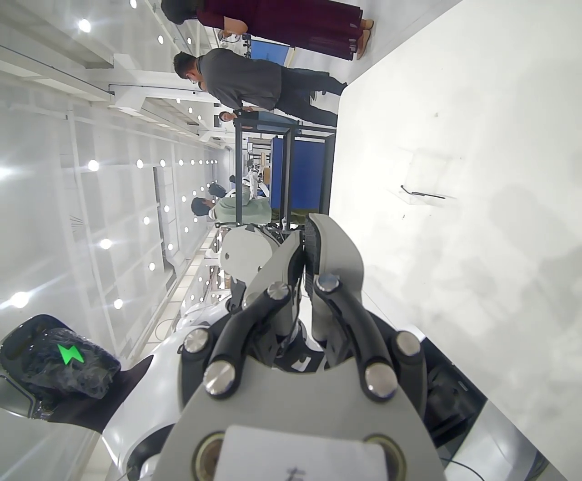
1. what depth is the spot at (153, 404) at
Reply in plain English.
The camera is separated from the spot at (153, 404) by 38.9 cm.
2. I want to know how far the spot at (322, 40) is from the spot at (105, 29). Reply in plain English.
The Euclidean distance from the spot at (322, 40) to the spot at (105, 29) measures 341.0 cm.
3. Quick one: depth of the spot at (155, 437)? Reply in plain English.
From the lens, the spot at (155, 437) is about 34.5 cm away.
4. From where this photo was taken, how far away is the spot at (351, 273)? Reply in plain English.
The range from the camera to the spot at (351, 273) is 10.0 cm.
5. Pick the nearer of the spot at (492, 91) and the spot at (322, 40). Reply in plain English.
Of the spot at (492, 91) and the spot at (322, 40), the camera is closer to the spot at (492, 91).
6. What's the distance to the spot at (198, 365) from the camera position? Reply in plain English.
The depth at the spot at (198, 365) is 6.9 cm.
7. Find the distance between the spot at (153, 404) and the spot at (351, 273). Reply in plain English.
The distance of the spot at (153, 404) from the spot at (351, 273) is about 51.9 cm.
